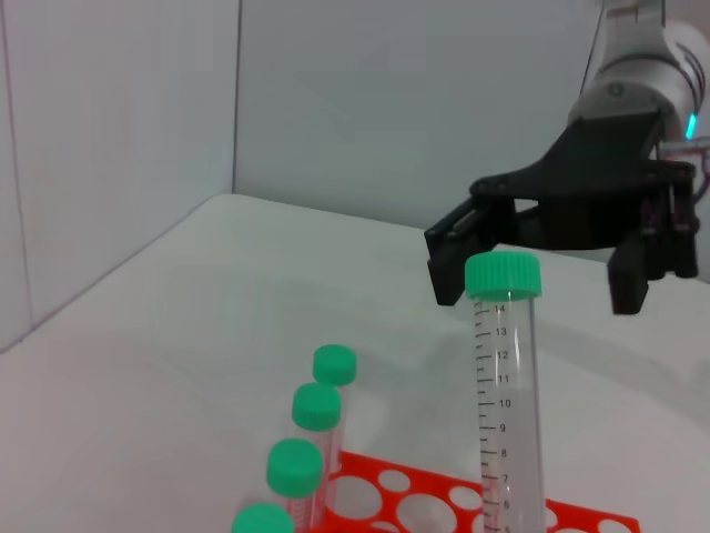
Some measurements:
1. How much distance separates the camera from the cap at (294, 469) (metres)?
Somewhere near 0.244 metres.
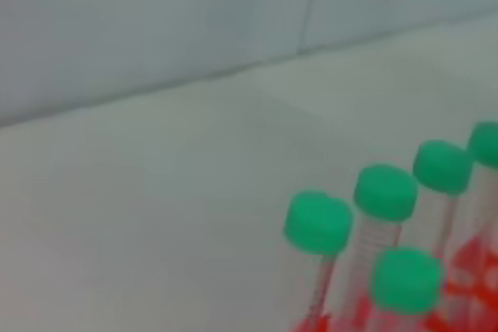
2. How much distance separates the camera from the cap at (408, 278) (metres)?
Somewhere near 0.337 metres.
